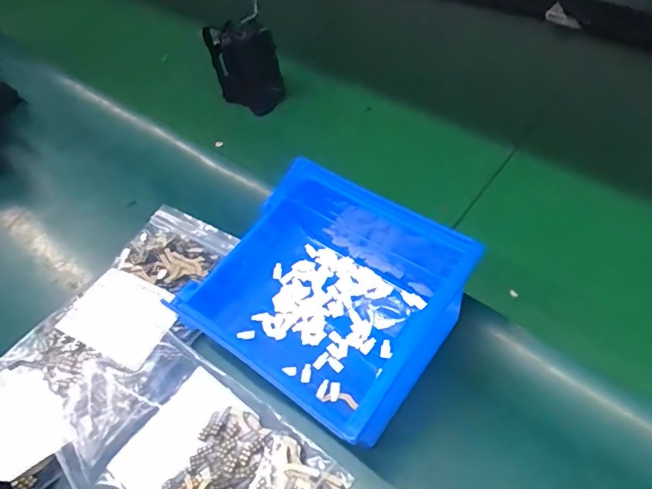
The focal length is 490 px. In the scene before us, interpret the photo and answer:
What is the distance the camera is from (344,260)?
314 mm

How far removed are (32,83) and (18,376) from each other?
14.11 inches

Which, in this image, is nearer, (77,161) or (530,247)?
(530,247)

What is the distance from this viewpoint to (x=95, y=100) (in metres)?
0.45

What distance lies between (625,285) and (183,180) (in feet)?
1.00

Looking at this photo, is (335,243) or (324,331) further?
(335,243)

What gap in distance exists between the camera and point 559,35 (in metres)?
0.45

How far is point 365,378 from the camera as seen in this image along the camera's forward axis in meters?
0.27

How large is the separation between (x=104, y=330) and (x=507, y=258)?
25.4cm

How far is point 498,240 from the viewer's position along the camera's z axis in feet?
1.06

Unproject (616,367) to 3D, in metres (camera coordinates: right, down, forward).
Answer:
(0.156, 0.066, 0.257)

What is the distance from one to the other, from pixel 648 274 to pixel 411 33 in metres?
0.34

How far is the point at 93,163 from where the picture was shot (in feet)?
1.38

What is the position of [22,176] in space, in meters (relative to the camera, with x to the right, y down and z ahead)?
(-0.260, -0.058, 0.440)

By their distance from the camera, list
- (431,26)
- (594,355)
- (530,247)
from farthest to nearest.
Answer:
(431,26)
(530,247)
(594,355)

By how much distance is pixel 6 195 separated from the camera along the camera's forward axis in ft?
1.41

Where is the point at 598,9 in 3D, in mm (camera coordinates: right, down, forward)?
(243, -209, 433)

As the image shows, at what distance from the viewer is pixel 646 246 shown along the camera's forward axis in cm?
30.2

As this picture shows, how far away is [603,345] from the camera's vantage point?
268mm

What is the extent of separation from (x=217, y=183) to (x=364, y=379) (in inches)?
7.27

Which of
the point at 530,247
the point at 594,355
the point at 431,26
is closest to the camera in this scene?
the point at 594,355

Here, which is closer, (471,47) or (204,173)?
(204,173)

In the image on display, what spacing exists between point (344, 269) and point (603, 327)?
0.15 m
